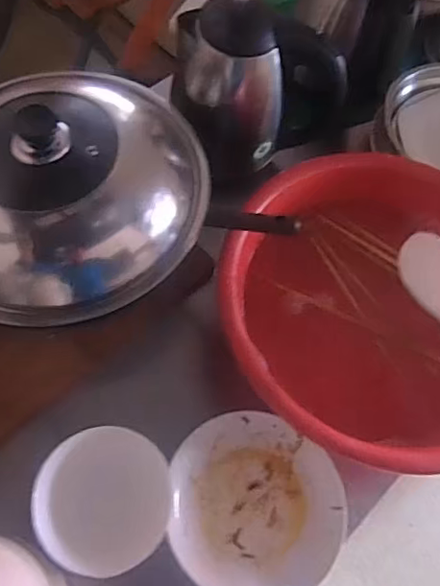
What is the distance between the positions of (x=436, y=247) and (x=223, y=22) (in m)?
0.315

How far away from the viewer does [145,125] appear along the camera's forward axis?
1.972 ft

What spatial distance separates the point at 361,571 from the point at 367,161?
1008 mm

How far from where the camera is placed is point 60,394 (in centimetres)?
63.3

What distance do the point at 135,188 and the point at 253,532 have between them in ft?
1.232

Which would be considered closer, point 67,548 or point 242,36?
point 67,548

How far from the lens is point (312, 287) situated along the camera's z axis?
2.106 ft

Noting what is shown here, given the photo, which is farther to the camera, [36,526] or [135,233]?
[135,233]

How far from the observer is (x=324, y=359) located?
74.2 cm

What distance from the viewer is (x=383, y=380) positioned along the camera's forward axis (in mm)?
699

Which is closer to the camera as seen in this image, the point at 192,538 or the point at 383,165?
the point at 192,538

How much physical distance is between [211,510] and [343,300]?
0.267m

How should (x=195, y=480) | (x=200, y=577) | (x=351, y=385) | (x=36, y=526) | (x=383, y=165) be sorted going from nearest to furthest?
(x=36, y=526), (x=200, y=577), (x=195, y=480), (x=383, y=165), (x=351, y=385)

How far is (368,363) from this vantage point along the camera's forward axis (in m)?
0.709

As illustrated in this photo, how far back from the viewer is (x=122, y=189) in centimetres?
58.4

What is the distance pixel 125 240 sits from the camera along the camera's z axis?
576 mm

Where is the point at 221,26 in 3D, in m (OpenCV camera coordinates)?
(0.001, -0.283, 0.574)

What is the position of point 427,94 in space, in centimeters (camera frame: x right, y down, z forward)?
(28.8, -27.8, 78.5)

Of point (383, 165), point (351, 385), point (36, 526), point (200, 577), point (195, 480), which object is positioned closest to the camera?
point (36, 526)

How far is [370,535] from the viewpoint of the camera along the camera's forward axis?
1.312 meters

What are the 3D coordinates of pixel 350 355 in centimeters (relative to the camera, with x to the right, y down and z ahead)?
(16.4, 7.9, 72.3)

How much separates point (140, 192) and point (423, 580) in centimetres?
114.0

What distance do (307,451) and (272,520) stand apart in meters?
0.078
